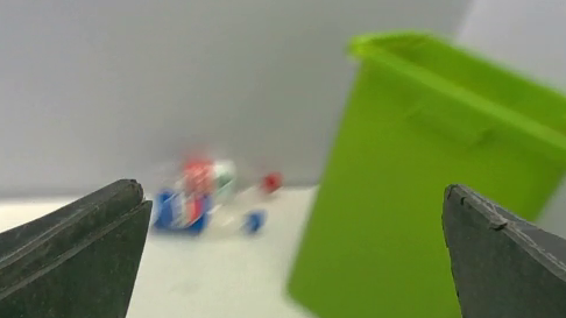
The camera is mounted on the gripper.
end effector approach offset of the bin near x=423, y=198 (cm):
22
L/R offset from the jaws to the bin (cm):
right 13
